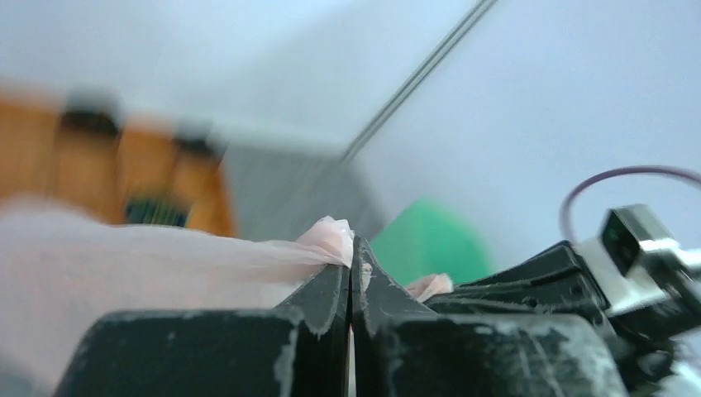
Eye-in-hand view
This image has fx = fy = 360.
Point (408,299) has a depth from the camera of 8 cm.
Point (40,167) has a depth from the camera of 50 cm.
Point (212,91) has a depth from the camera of 77 cm.
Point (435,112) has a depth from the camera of 99 cm.
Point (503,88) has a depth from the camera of 87 cm.
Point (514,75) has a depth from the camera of 85 cm.
